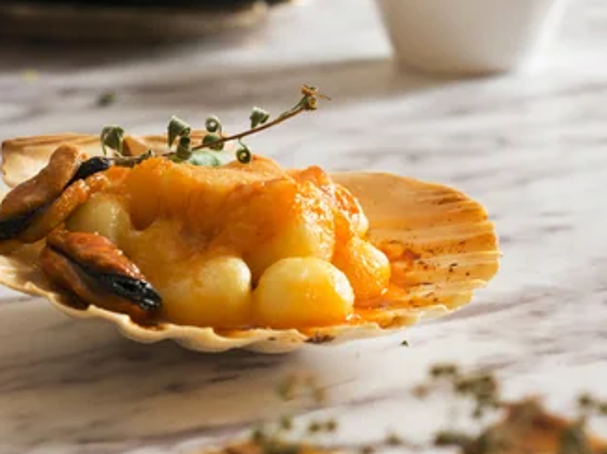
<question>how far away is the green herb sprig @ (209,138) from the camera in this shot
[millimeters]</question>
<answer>Roughly 664mm.</answer>
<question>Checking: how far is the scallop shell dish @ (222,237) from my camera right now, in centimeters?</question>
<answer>63.7cm.</answer>
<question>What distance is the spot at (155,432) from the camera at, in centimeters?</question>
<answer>Somewhere near 61.5cm.</answer>
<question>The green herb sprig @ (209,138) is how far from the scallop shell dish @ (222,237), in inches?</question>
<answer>Just about 1.4in.</answer>
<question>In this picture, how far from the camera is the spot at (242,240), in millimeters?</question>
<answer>About 636mm from the camera.</answer>
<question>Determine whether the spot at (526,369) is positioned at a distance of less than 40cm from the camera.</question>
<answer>No</answer>
